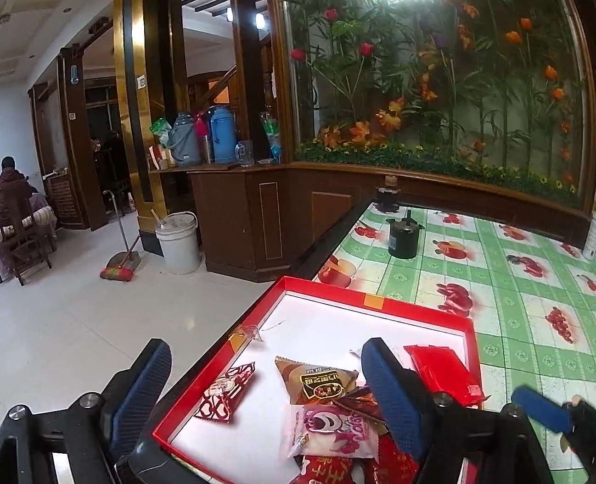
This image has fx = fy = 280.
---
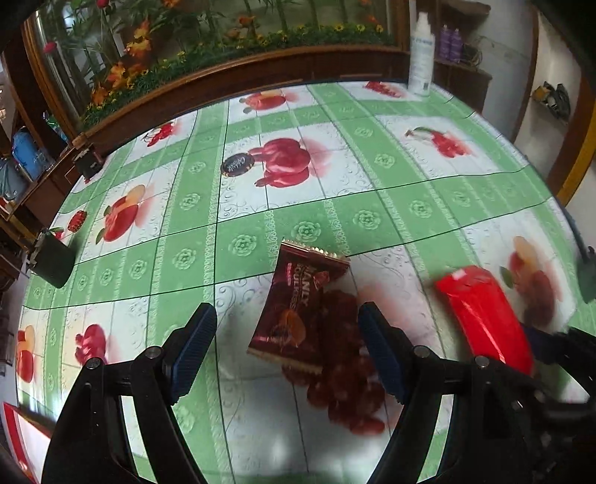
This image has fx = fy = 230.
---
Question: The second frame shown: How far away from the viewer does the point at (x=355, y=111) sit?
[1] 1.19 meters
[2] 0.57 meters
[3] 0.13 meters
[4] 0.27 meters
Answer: 4

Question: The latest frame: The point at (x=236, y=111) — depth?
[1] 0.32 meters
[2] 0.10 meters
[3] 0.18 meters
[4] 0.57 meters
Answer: 1

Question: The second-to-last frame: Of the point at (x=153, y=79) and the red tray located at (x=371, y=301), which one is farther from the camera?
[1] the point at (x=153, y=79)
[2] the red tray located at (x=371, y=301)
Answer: 1

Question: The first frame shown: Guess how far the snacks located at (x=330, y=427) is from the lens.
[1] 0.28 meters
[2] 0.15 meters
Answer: 2

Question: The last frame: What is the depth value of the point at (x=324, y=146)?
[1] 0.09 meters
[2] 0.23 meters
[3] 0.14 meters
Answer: 2

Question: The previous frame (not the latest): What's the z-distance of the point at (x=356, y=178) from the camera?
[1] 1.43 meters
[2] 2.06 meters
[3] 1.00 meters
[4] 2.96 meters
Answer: 1

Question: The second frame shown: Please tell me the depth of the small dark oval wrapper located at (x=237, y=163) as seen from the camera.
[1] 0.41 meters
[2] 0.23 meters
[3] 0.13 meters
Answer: 2

